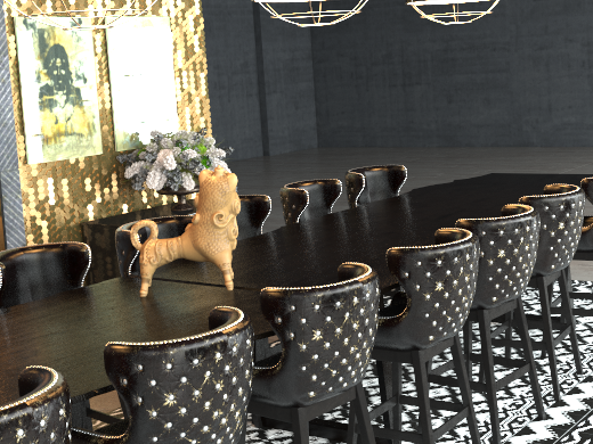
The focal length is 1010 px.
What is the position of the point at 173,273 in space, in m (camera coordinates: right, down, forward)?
(-0.56, 0.24, 4.73)

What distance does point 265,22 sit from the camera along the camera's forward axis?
20.0 m

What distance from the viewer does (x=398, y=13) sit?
19.8 m

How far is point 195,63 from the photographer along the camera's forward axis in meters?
8.86

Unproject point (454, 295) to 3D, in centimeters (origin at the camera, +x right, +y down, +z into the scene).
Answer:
(64, 30, 410)

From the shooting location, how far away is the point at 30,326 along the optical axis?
155 inches

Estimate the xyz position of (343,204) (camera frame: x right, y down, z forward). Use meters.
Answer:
(0.61, -0.23, 12.94)

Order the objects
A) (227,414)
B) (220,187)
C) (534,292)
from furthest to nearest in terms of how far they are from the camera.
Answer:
1. (534,292)
2. (220,187)
3. (227,414)

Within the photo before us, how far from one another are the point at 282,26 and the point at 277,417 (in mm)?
17366

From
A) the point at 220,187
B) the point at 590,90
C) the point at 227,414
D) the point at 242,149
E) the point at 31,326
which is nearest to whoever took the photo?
the point at 227,414

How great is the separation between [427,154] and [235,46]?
4.32 m

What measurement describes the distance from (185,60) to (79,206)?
168 cm

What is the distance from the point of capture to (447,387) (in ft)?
18.6

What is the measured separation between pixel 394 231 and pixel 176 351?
2682 mm

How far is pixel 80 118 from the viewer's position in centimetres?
782

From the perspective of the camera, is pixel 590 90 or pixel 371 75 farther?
pixel 371 75

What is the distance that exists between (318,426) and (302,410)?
1.51 m

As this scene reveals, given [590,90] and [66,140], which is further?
[590,90]

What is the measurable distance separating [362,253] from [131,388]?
7.01ft

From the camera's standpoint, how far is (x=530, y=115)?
18487 mm

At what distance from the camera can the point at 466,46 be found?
62.4ft

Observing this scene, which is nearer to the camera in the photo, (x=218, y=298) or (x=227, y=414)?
(x=227, y=414)

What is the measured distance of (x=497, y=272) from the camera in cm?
462
